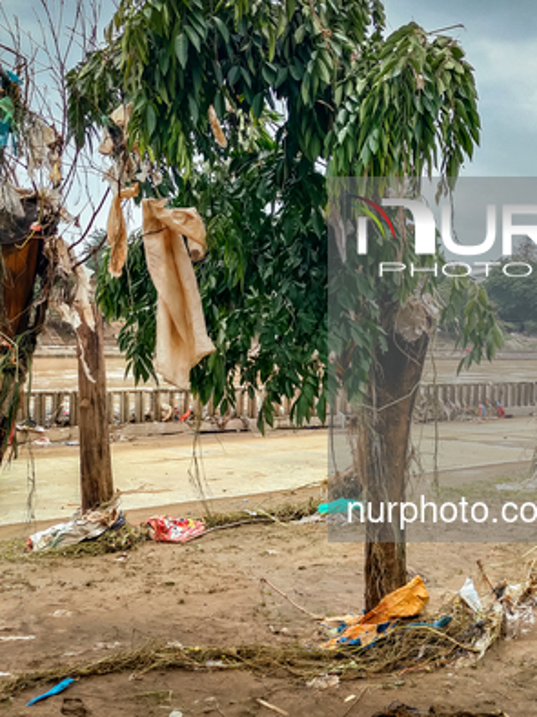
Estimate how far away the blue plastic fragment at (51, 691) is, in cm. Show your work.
Endpoints: (28, 706), (74, 678)
Physical size: about 26.7 cm
Size in the image = sqrt((74 - 28)^2 + (706 - 678)^2) = 54 px
Focal length: about 690 px
Distance = focal length * physical size / size in the image = 690 * 26.7 / 54 = 341.2 cm
